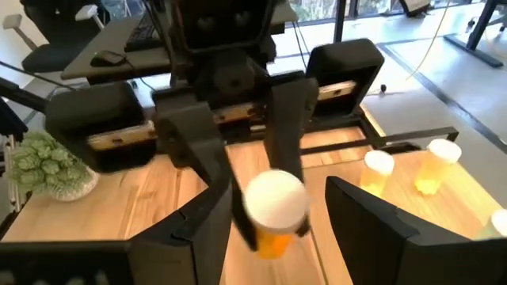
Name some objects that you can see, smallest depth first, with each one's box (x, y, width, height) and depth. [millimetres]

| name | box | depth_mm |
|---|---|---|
| green succulent plant | [6, 131, 86, 63] | 427 |
| black computer mouse | [90, 51, 36, 16] | 817 |
| black office chair | [3, 0, 107, 73] | 2099 |

